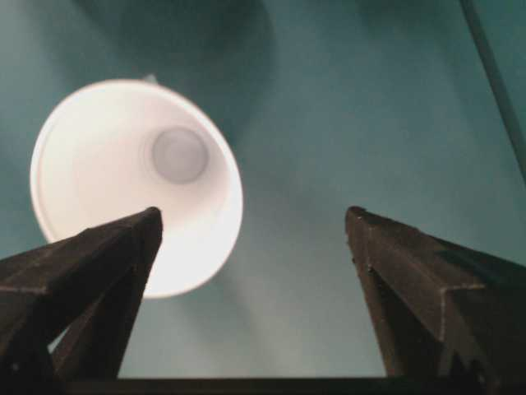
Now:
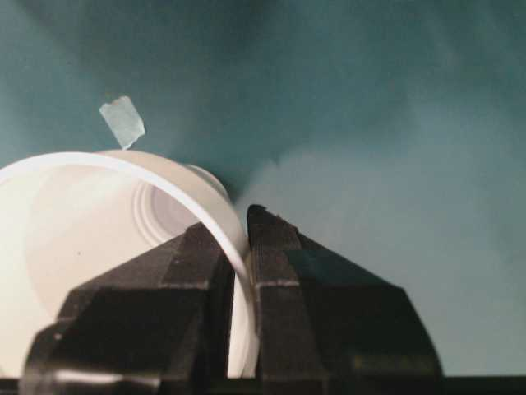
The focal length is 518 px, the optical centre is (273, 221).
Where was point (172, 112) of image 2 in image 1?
[183, 85]
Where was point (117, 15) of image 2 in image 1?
[147, 16]
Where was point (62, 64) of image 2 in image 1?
[106, 50]
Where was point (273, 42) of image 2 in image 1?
[255, 36]
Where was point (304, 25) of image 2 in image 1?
[277, 24]
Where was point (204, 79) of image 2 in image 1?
[206, 61]
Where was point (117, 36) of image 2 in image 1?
[146, 30]
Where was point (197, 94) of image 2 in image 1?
[201, 72]
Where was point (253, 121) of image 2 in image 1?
[241, 92]
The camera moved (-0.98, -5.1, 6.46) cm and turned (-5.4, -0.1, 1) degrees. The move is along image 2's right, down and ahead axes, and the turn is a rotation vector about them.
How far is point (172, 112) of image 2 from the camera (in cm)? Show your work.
In image 1: (183, 85)
Lens distortion: small
With the camera's turn undone = (183, 85) rotated by (5.4, 0.1, -1) degrees = (178, 33)
Parallax in y = 33 - 112 = -79 px
Pixels from centre = 33 - 221 = -188 px
Depth = (focal length * move down - pixels from centre * move ahead) / parallax = (518 * (-5.1) - (-188) * 6.46) / (-79) = (-2641.8 - (-1214.48)) / (-79) = -1427.32 / (-79) = 18.1 cm
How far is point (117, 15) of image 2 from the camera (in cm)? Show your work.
In image 1: (147, 16)
Lens distortion: small
With the camera's turn undone = (147, 16) rotated by (5.4, 0.1, -1) degrees = (138, -40)
Parallax in y = -40 - 15 = -55 px
Pixels from centre = -40 - 221 = -261 px
Depth = (focal length * move down - pixels from centre * move ahead) / parallax = (518 * (-5.1) - (-261) * 6.46) / (-55) = (-2641.8 - (-1686.06)) / (-55) = -955.74 / (-55) = 17.4 cm
